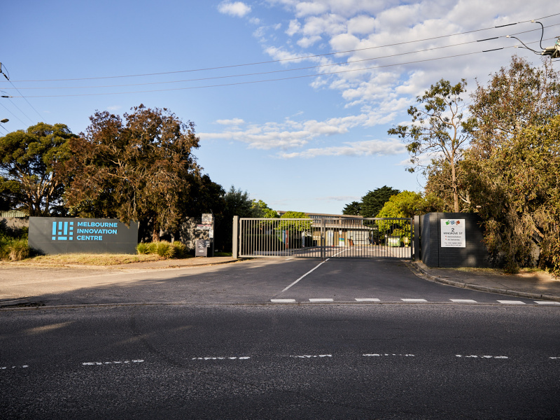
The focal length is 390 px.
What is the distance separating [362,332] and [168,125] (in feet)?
65.9

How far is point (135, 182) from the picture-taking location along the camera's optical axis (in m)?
22.4

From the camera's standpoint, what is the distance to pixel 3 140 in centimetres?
3390

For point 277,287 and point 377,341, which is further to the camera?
point 277,287

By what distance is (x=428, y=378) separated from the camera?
14.0 feet

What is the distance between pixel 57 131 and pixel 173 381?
126 ft

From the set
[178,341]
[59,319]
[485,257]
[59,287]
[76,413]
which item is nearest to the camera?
[76,413]

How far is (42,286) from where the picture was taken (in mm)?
11565

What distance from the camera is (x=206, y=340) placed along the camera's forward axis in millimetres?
5741

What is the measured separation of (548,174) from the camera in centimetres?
1387

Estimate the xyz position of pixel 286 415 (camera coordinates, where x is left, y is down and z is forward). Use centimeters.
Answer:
(-6, 178, 337)

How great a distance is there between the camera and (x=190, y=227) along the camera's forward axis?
1020 inches

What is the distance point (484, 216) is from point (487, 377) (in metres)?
13.2

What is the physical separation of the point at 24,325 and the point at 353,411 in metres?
6.11

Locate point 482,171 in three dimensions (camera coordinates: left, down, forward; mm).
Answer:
(-8219, -1575, 15679)

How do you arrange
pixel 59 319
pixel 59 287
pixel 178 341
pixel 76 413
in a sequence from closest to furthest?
pixel 76 413, pixel 178 341, pixel 59 319, pixel 59 287

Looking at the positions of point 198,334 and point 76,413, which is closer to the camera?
point 76,413

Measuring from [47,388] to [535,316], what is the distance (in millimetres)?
8319

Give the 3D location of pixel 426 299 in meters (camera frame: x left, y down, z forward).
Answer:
(-3.71, 2.26, 9.79)

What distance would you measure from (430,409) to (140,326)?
16.1ft

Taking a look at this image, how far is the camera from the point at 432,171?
97.4 ft

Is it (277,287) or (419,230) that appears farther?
(419,230)

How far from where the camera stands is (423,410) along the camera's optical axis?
349cm
